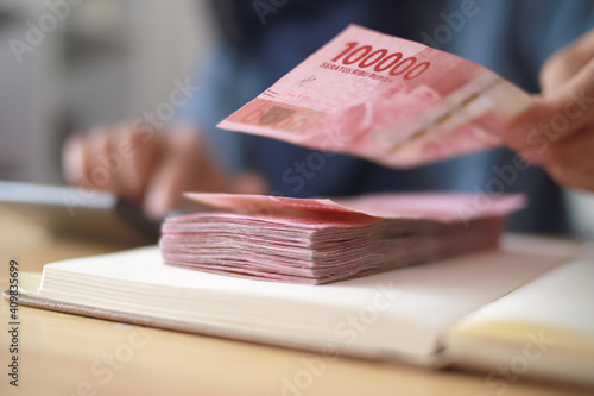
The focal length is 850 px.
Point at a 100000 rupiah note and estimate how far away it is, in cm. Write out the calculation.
Pixel: (385, 101)
Endpoints: (221, 123), (530, 104)
Size in pixels = √((530 - 221)² + (123 - 104)²) = 310 px
Real size ≈ 11.5 cm
Distance = focal length × real size / size in pixels = 850 × 11.5 / 310 = 31.5 cm
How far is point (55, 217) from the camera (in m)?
0.43
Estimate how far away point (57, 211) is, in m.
0.43
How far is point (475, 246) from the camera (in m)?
0.39
